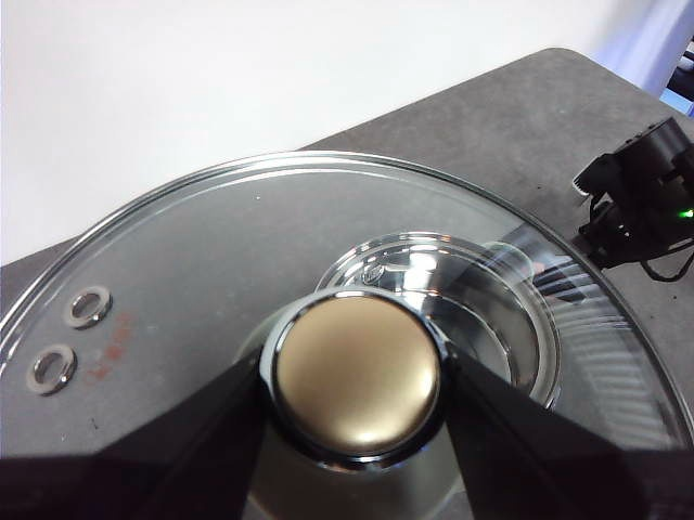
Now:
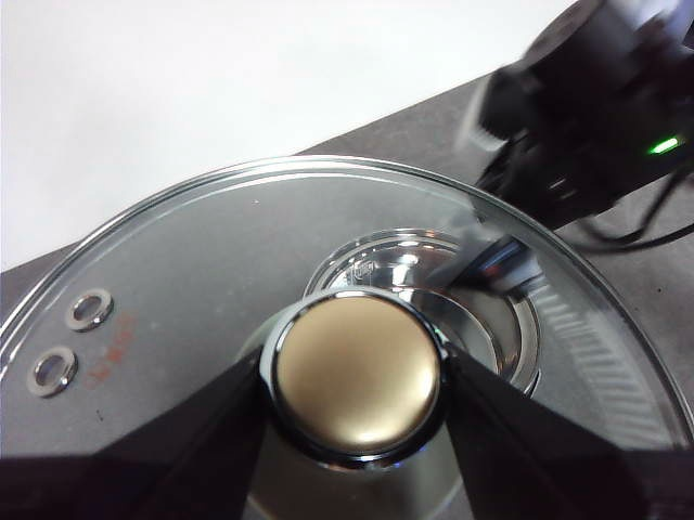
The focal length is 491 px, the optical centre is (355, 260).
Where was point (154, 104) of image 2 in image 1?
[155, 96]
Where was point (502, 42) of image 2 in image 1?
[515, 36]
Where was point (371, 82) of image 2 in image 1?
[379, 76]
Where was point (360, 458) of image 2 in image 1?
moved
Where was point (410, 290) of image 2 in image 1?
[422, 296]
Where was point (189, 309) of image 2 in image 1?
[189, 309]
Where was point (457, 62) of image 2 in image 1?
[467, 56]
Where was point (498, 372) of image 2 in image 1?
[509, 381]
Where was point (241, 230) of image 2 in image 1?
[243, 227]
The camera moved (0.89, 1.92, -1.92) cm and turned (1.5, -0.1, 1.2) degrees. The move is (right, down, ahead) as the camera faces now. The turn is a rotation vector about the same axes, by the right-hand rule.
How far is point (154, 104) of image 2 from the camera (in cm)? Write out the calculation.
Same point in image 1: (155, 96)
Lens distortion: small
With the camera's turn undone = (155, 96) rotated by (-1.5, 0.1, -1.2) degrees = (154, 114)
Parallax in y = 114 - 104 = 10 px
Pixels from centre = 114 - 260 = -146 px
Depth = (focal length × move down - pixels from centre × move ahead) / parallax = (491 × 1.92 - (-146) × (-1.92)) / 10 = (942.72 - 280.32) / 10 = 662.4 / 10 = 66.2 cm
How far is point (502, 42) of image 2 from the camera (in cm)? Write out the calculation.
Same point in image 1: (515, 36)
Lens distortion: small
With the camera's turn undone = (515, 36) rotated by (-1.5, 0.1, -1.2) degrees = (510, 48)
Parallax in x = 510 - 502 = 8 px, too small to triangulate
Depth ≈ 101.4 cm
